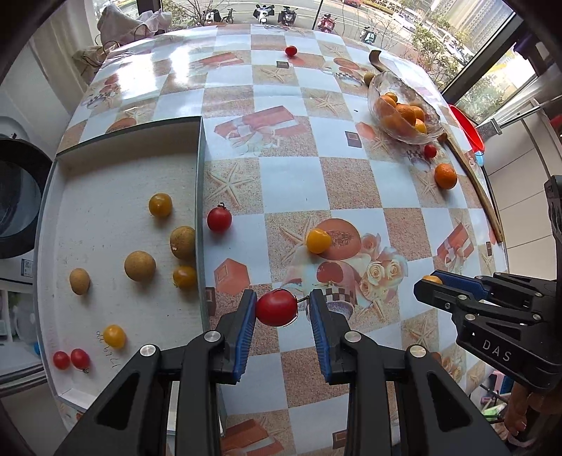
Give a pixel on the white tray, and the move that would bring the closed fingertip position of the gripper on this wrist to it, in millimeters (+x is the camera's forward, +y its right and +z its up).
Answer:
[105, 168], offset (48, -205, 117)

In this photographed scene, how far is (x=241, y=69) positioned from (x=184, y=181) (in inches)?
8.21

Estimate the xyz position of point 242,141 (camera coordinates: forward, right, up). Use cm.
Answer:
(21.5, -4.4, 10.7)

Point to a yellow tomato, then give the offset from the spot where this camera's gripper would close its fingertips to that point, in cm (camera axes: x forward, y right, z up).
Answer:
(318, 240), offset (5.5, 3.0, 3.4)

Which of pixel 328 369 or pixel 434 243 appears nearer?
pixel 328 369

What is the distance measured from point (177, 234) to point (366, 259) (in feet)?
0.576

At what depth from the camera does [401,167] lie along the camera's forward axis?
9.69 inches

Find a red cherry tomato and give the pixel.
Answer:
[276, 308]

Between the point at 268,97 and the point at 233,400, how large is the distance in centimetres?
34.3

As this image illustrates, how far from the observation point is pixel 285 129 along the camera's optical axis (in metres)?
0.228

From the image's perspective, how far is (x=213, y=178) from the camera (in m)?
0.201

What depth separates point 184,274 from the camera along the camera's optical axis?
0.156 m

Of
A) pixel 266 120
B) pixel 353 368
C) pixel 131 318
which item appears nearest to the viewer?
pixel 353 368

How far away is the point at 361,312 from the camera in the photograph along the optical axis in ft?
0.636

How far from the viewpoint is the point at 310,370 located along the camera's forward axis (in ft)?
0.568

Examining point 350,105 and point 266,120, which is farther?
point 350,105

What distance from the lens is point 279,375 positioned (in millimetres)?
168

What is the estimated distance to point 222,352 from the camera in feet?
0.231

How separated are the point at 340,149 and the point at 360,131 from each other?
5.4cm

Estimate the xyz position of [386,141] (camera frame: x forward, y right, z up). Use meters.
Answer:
(0.253, 0.142, 0.135)
